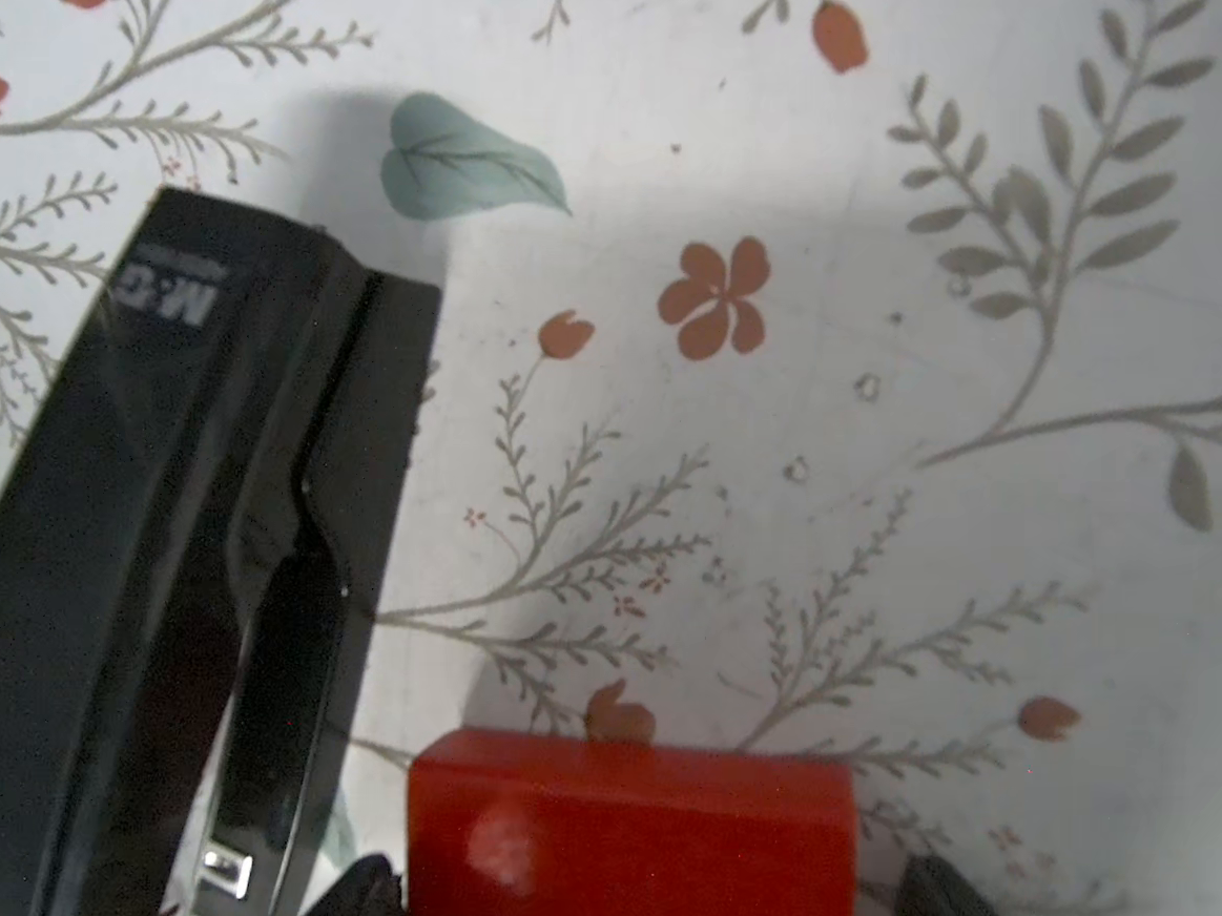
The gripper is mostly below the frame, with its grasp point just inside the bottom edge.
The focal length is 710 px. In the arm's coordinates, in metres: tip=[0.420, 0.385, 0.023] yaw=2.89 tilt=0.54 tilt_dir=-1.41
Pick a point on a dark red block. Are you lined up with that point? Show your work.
Dark red block: pixel (627, 876)
Going straight down, the gripper lands at: (661, 895)
Gap right in the image: about -0.002 m
Gap up in the image: about 0.006 m
Image right, in the arm's axes = (cos(yaw), sin(yaw)) = (cos(2.89), sin(2.89)) = (-0.969, 0.249)
Image up, in the arm's axes = (-sin(yaw), cos(yaw)) = (-0.249, -0.969)
Move = gap right * image right + gap up * image up = -0.002 * (-0.969, 0.249) + 0.006 * (-0.249, -0.969) = (0.000, -0.006) m
Target = tip + move = (0.420, 0.385) + (0.000, -0.006) = (0.420, 0.379) m
Length of the move = sqrt(0.000^2 + (-0.006)^2) = 0.006 m
Lined up (within 0.02 m)? 0.006 < 0.02, so yes
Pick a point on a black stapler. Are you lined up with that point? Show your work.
Black stapler: pixel (139, 639)
Going straight down, the gripper lands at: (661, 895)
Gap right in the image: about -0.050 m
Gap up in the image: about 0.035 m
Image right, in the arm's axes = (cos(yaw), sin(yaw)) = (cos(2.89), sin(2.89)) = (-0.969, 0.249)
Image up, in the arm's axes = (-sin(yaw), cos(yaw)) = (-0.249, -0.969)
Move = gap right * image right + gap up * image up = -0.050 * (-0.969, 0.249) + 0.035 * (-0.249, -0.969) = (0.040, -0.046) m
Target = tip + move = (0.420, 0.385) + (0.040, -0.046) = (0.460, 0.339) m
Length of the move = sqrt(0.040^2 + (-0.046)^2) = 0.061 m
Lined up (within 0.02 m)? 0.061 >= 0.02, so no
